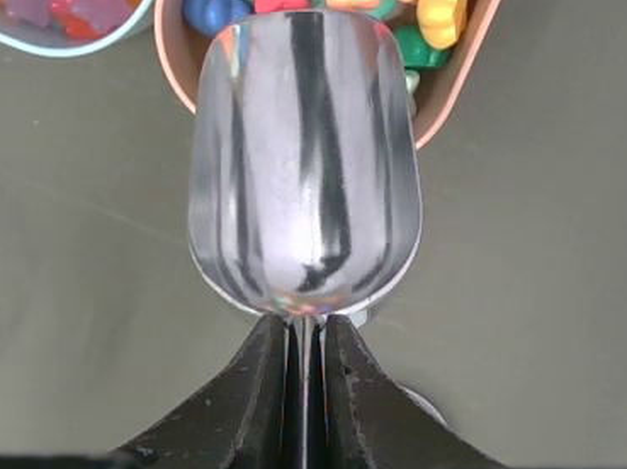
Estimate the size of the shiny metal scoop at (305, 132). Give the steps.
Real size ≈ 5.9 cm
Opposite edges: (305, 11), (305, 315)
Size in the image = 315 − 11 = 304 px
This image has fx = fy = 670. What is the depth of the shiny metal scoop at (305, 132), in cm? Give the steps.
Depth = focal length × real size / size in the image = 670 × 5.9 / 304 = 13.0 cm
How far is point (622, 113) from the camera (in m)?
0.26
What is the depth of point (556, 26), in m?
0.25
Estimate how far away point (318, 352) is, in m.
0.12
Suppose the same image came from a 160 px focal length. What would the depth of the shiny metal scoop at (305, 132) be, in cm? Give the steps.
Depth = focal length × real size / size in the image = 160 × 5.9 / 304 = 3.1 cm
